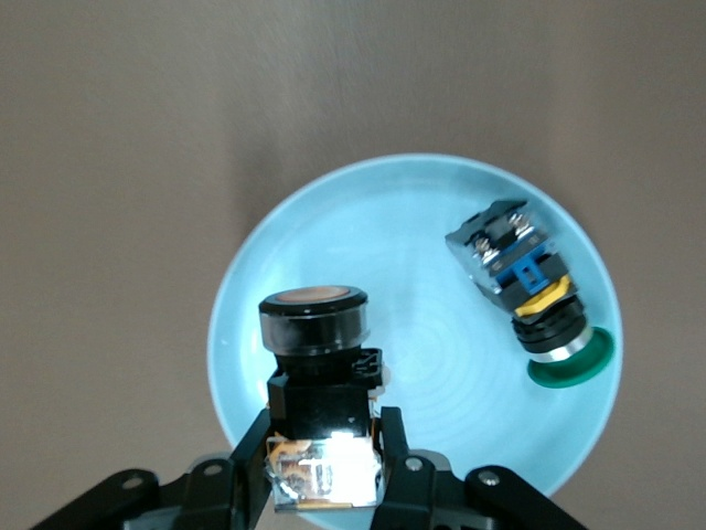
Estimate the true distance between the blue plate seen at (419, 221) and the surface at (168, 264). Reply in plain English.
distance from the blue plate seen at (419, 221) to the surface at (168, 264) is roughly 122 millimetres

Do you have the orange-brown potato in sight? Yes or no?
No.

